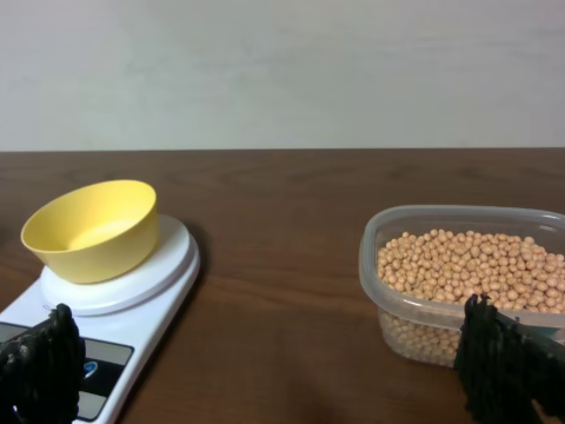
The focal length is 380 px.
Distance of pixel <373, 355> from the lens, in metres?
0.28 metres.
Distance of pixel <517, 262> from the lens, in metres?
0.28 metres.
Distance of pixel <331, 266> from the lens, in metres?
0.37 metres.
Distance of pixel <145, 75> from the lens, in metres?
0.60 metres.
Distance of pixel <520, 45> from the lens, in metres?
0.48 metres.
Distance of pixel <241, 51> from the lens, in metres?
0.55 metres.
